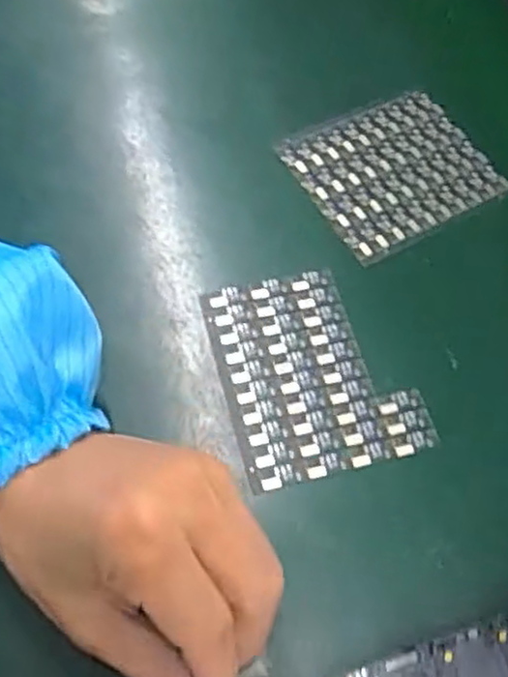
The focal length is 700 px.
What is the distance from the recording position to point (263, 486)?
287mm

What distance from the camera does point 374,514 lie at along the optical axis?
0.280 m

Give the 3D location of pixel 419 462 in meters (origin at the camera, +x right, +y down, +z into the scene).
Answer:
(0.071, 0.053, 0.294)

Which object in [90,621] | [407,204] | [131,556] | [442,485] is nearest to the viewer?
[131,556]

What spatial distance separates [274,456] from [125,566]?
0.335 feet

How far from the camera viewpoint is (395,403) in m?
0.306

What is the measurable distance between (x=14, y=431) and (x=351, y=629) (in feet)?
0.465

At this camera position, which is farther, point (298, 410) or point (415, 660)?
point (298, 410)

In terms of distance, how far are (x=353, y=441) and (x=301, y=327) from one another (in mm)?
60

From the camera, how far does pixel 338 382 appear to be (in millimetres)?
310

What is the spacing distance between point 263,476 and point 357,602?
63 millimetres

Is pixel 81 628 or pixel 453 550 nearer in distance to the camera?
pixel 81 628

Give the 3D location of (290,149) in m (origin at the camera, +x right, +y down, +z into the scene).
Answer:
(0.020, -0.100, 0.379)

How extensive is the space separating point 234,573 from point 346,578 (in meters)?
0.067

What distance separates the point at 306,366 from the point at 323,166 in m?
0.115

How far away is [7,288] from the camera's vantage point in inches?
9.46

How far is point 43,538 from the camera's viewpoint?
22.4 centimetres

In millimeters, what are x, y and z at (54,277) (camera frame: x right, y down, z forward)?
(-70, -21, 253)

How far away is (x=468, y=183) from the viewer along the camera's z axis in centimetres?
37.0

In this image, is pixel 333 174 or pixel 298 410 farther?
pixel 333 174

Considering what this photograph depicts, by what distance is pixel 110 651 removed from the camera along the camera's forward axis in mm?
228

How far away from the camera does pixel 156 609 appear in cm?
20.5

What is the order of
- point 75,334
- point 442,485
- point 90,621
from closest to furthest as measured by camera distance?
point 90,621, point 75,334, point 442,485
